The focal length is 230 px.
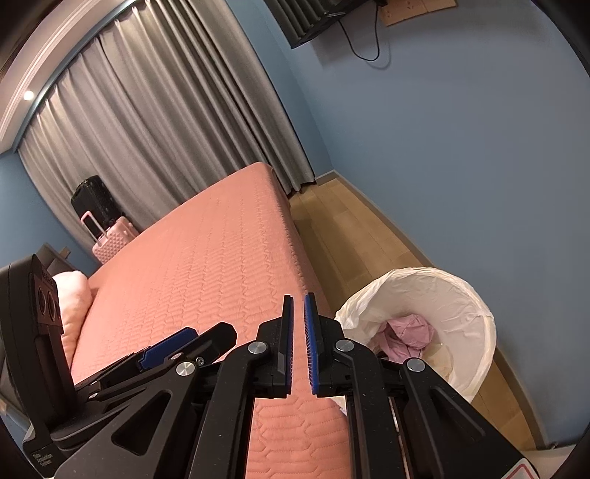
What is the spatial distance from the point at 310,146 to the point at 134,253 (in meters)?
1.44

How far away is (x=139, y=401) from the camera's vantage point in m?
0.05

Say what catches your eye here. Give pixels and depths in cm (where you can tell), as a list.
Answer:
- pink suitcase (111,238): 143.8 cm
- pink paper (408,336): 35.5 cm
- bin (457,306): 30.3 cm
- pink pillow (73,306)

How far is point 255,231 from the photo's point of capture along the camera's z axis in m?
0.66

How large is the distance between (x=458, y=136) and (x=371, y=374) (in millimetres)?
572

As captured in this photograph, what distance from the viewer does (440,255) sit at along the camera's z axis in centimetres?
75.3

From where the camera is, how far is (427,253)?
0.86m

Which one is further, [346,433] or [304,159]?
[304,159]

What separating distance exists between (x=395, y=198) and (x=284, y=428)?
0.95 metres

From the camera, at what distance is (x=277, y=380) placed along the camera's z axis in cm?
7.0

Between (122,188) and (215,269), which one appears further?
(122,188)

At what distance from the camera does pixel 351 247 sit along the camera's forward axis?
1.19 metres

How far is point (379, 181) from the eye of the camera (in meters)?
1.03

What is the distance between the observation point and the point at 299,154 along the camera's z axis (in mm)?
1673

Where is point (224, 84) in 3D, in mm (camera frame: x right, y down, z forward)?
(-499, -1145, 1251)

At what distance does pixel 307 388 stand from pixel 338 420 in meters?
0.07

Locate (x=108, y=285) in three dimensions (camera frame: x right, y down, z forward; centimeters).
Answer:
(-105.8, 21.8, 96.6)

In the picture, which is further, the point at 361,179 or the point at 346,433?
the point at 361,179
